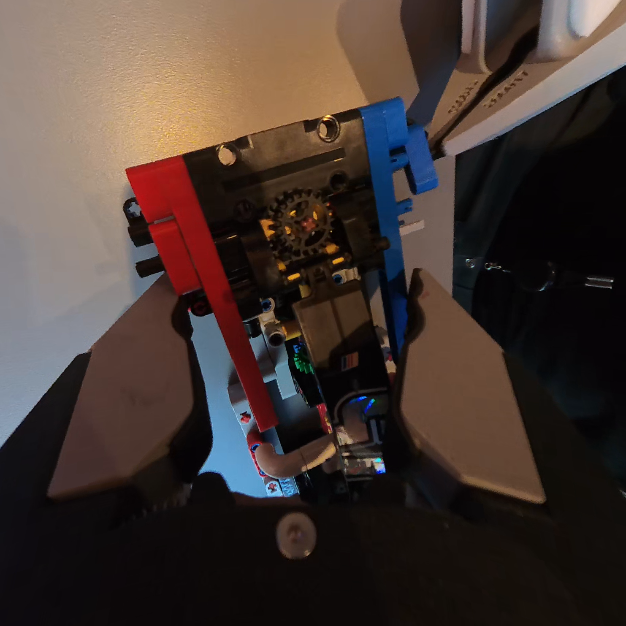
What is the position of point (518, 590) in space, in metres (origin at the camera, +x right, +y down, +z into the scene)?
(0.027, 0.036, 0.047)

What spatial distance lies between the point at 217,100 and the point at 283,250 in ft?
0.242

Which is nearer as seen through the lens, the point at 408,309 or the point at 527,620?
the point at 527,620

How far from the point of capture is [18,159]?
115mm

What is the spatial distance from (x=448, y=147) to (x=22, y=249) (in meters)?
0.161

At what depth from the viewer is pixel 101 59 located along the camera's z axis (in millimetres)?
113

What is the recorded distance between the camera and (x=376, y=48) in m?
0.142

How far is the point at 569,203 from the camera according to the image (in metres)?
0.289

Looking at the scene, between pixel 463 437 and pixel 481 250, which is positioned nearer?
pixel 463 437

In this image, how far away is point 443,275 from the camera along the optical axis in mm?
196

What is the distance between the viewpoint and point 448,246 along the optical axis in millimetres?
191

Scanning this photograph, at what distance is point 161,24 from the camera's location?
0.115 m

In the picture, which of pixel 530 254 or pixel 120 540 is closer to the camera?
pixel 120 540

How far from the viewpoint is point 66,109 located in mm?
114

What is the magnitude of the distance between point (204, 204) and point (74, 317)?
0.287ft

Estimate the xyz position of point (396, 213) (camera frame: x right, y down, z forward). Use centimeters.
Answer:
(2.9, -3.5, 11.9)

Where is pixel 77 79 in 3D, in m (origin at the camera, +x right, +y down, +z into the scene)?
(-0.083, -0.082, 0.113)

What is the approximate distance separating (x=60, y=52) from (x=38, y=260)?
74mm

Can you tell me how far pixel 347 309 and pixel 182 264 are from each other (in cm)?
5.3

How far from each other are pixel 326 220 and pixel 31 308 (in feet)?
0.404

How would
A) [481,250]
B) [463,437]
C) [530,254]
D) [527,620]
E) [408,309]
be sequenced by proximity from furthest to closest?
[481,250] > [530,254] > [408,309] > [463,437] > [527,620]

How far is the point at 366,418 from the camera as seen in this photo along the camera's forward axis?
11.9 centimetres

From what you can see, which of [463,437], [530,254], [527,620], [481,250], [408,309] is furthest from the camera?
[481,250]
